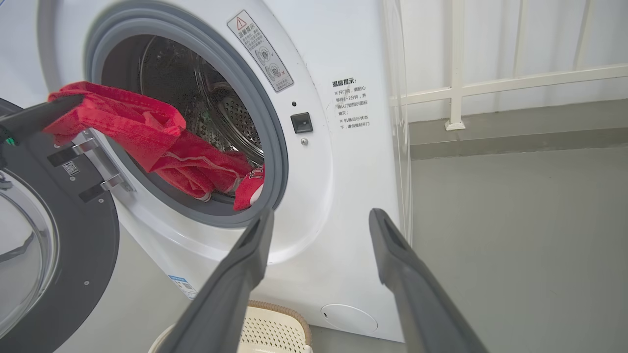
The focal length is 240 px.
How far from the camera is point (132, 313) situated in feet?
2.120

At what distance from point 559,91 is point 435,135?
45.1cm

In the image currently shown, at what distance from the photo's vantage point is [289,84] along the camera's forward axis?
0.786ft

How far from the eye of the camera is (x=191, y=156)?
33.9 cm

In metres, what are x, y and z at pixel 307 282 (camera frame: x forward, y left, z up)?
(0.395, 0.009, -0.179)

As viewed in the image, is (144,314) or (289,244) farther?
(144,314)

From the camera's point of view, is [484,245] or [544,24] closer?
[484,245]

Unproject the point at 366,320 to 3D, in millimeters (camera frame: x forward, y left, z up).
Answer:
(405, -91, -250)

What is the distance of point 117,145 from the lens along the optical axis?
379 mm

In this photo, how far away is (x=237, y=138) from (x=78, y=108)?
46.7cm

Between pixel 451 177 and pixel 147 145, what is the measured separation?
0.822m

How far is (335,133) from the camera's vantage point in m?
0.235

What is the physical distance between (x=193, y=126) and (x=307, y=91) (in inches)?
18.77

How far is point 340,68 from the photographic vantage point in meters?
0.201

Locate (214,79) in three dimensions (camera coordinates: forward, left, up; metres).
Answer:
(0.599, 0.249, 0.240)

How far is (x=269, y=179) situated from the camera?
1.024 feet

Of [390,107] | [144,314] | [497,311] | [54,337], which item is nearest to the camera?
[390,107]

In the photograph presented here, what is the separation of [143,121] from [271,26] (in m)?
0.164

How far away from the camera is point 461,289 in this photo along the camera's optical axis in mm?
485

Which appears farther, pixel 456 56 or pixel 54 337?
pixel 456 56

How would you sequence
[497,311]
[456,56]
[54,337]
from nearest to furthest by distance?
[54,337] < [497,311] < [456,56]

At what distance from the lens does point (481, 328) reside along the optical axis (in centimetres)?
41.5

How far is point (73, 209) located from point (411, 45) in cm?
98.3
